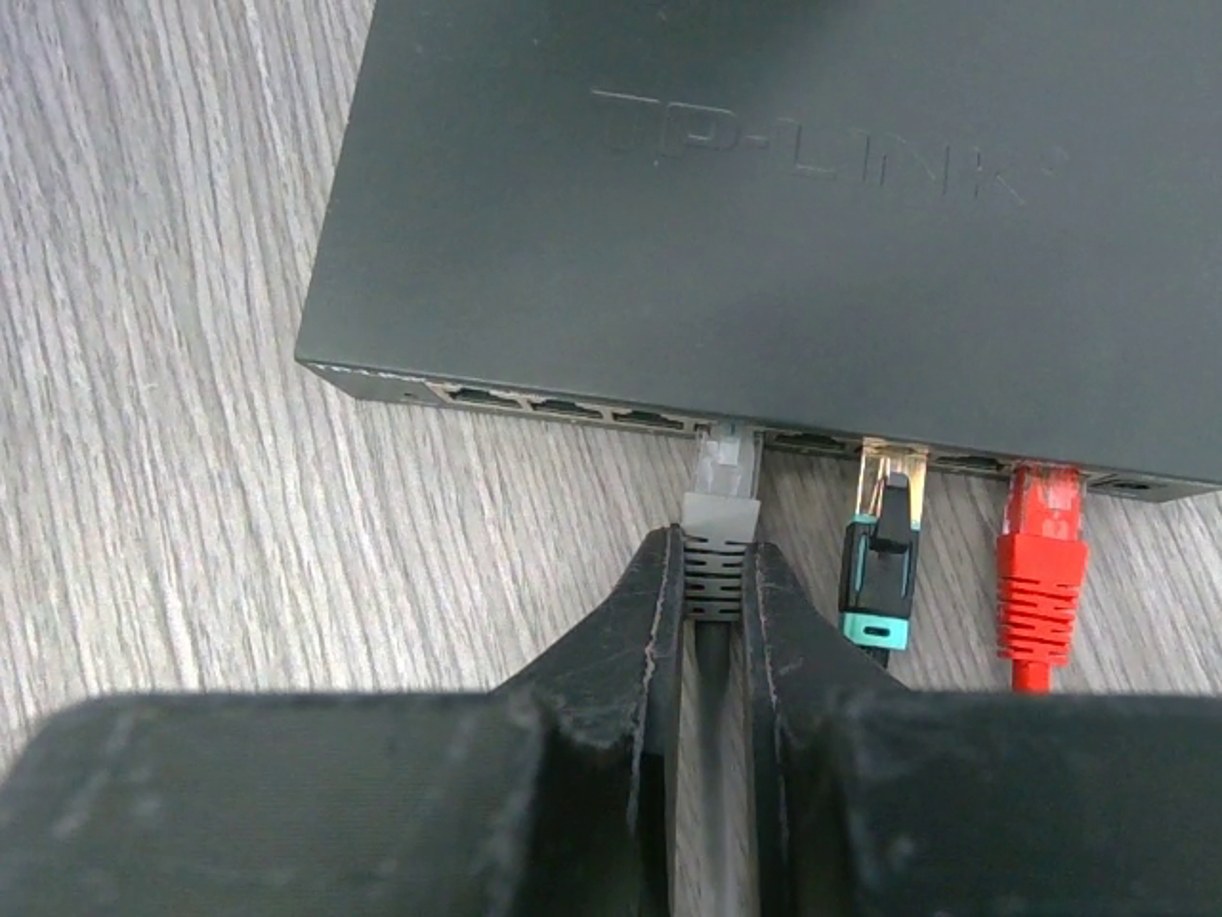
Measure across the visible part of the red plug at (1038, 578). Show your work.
True span ≈ 1.5 cm
Opposite edges: (999, 578), (1083, 578)
Span in pixels = 1083 − 999 = 84 px
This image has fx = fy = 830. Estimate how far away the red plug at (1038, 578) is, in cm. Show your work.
Depth = focal length × true span / span in pixels = 830 × 1.5 / 84 = 14.8 cm
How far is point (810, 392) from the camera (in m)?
0.14
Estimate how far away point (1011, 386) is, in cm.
13.8
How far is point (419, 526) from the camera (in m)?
0.15
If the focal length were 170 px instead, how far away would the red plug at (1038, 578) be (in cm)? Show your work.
Depth = focal length × true span / span in pixels = 170 × 1.5 / 84 = 3.0 cm
